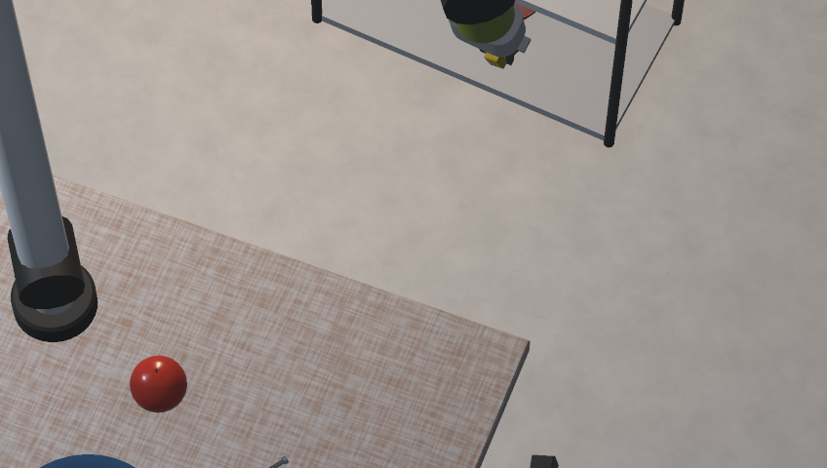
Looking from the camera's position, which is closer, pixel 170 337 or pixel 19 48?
pixel 19 48

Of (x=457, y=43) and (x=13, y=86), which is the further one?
(x=457, y=43)

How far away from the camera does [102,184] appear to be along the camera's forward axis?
4.561 meters

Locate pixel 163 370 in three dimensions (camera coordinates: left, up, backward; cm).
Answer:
(29.7, -16.3, -335.2)

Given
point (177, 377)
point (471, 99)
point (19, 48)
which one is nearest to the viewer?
point (19, 48)

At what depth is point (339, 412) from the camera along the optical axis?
3395 mm

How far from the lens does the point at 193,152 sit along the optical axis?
459.2 centimetres

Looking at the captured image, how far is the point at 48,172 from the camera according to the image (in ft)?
10.401

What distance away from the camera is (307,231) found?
452.0 centimetres

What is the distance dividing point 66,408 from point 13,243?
0.211 m

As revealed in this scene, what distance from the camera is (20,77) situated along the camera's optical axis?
298.6 cm

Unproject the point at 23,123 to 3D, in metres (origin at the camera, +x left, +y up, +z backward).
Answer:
(0.421, 0.120, -3.051)

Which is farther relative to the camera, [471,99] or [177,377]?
[471,99]

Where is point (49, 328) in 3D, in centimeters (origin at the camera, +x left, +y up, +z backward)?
(44.0, -11.4, -341.1)

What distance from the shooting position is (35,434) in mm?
3379

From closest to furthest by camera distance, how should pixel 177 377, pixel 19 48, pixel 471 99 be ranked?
1. pixel 19 48
2. pixel 177 377
3. pixel 471 99

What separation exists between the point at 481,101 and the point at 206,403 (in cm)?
136.1

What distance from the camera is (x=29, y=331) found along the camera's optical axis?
3.429m

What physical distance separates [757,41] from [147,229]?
1.524m

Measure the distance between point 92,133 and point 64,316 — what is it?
4.016ft

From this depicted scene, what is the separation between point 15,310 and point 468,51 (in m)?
1.430

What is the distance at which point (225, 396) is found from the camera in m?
3.405

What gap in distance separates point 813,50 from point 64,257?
177.1 cm
